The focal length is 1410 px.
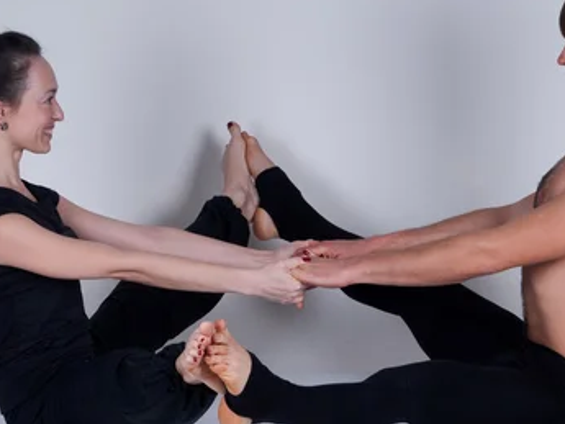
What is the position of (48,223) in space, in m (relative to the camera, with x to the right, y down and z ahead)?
(-0.61, 0.03, 3.68)

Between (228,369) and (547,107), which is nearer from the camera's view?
(228,369)

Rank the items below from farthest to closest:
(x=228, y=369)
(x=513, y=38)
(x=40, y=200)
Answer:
(x=513, y=38) > (x=40, y=200) > (x=228, y=369)

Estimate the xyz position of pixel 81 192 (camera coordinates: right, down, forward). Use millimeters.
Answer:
(-697, -68, 4874)

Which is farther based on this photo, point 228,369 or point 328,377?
point 328,377

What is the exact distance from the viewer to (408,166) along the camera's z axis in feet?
15.9

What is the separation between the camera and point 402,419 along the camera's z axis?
333cm

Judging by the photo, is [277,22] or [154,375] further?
[277,22]

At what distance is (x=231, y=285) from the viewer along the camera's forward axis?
11.9 feet

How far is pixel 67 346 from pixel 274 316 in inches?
54.9

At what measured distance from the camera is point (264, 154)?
4.58 metres

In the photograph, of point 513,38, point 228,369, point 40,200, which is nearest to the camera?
point 228,369

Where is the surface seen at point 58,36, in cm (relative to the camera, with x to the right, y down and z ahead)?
(-77, -60, 481)

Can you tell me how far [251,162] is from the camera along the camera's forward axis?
14.9 feet

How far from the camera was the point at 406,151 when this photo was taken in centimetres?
485

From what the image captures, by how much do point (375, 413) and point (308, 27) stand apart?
1.89 metres

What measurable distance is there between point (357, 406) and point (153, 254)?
0.67 m

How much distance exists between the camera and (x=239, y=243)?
14.4 feet

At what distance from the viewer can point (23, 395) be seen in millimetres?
3568

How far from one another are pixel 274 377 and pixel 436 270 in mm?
513

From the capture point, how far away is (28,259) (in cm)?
347

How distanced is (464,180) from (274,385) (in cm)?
185

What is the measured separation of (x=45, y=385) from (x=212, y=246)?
81 centimetres
